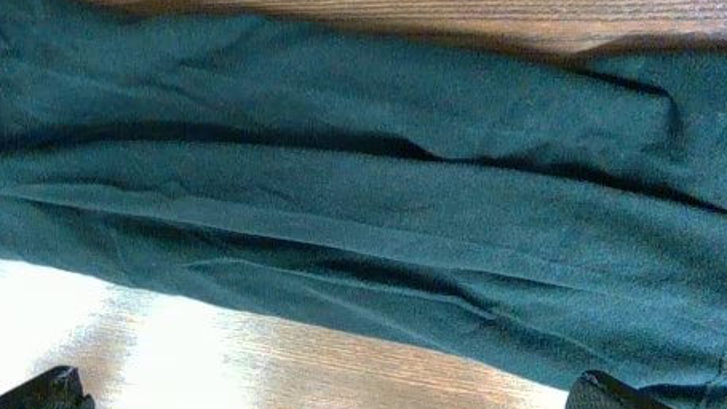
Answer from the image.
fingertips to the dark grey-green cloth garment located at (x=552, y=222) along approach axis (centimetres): 15
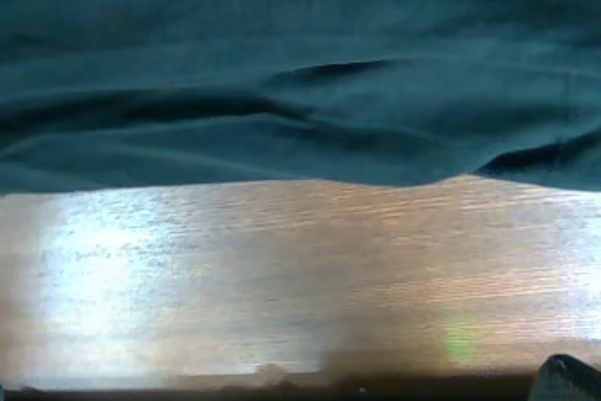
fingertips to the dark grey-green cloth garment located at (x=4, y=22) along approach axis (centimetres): 21
